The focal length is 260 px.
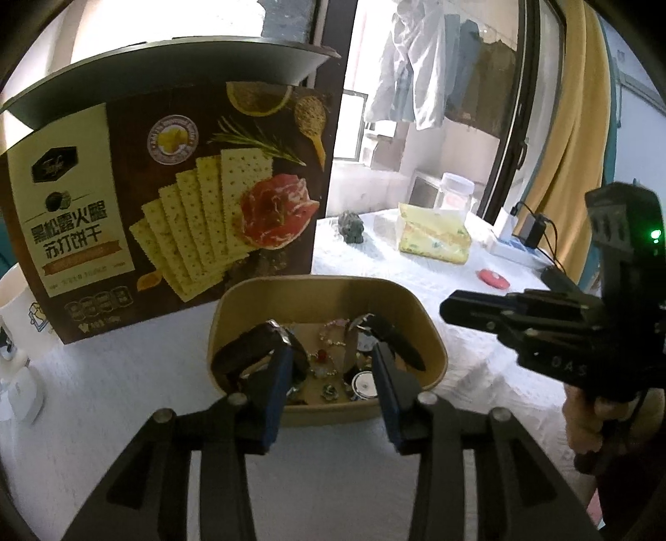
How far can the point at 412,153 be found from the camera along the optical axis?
2017 millimetres

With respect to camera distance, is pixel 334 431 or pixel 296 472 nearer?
pixel 296 472

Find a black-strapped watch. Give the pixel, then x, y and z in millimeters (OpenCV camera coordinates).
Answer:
[250, 350], at (-46, 38, 141)

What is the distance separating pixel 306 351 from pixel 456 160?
2.273 metres

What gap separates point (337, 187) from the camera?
2028mm

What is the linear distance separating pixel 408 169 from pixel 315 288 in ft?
7.621

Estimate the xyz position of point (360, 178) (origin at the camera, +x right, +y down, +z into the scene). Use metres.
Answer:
(0.269, -0.907, 2.049)

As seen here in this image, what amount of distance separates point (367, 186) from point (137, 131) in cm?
219.7

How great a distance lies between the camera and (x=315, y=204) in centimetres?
25.8

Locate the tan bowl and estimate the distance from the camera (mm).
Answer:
(433, 337), 187 mm

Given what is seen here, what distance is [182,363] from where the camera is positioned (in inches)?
7.52

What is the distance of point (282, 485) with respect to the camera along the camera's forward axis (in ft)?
0.430

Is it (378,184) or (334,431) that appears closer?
(334,431)

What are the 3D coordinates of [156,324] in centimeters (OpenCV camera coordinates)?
(-17.6, 4.1, 21.6)

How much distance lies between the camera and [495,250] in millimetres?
419

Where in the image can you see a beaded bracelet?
(326,338)

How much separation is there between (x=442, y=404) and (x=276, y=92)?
0.754 ft

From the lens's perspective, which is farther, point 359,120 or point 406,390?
point 359,120

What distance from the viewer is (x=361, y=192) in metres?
2.146

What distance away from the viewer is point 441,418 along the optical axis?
0.067 metres
